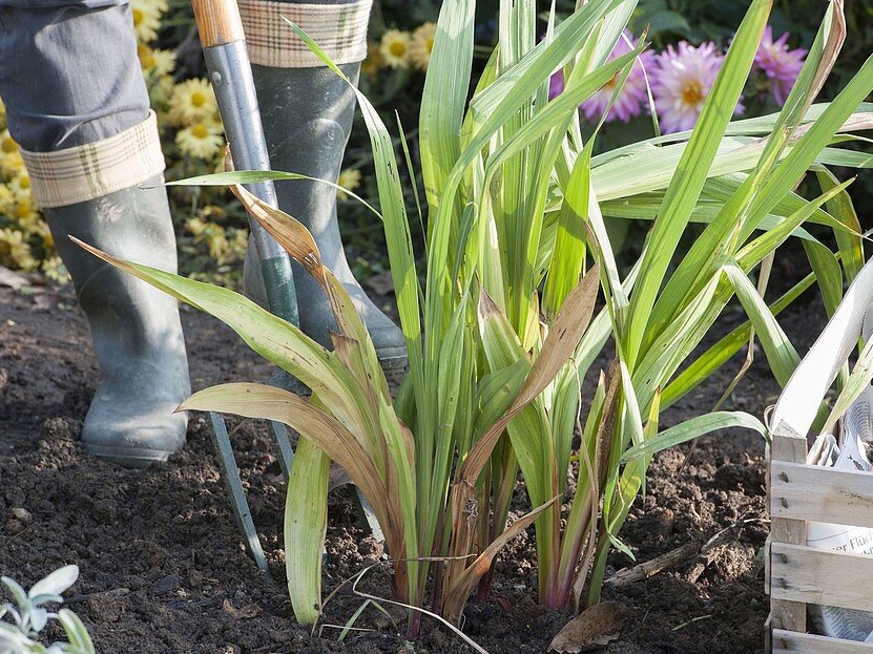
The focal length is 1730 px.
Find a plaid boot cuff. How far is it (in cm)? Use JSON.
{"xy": [96, 167], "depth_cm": 166.1}
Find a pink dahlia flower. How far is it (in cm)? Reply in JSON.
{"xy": [684, 83], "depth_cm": 196.1}
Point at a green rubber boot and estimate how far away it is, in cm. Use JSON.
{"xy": [315, 153], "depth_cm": 168.0}
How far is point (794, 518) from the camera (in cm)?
126.8
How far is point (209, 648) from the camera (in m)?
1.34
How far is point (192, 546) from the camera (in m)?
1.50
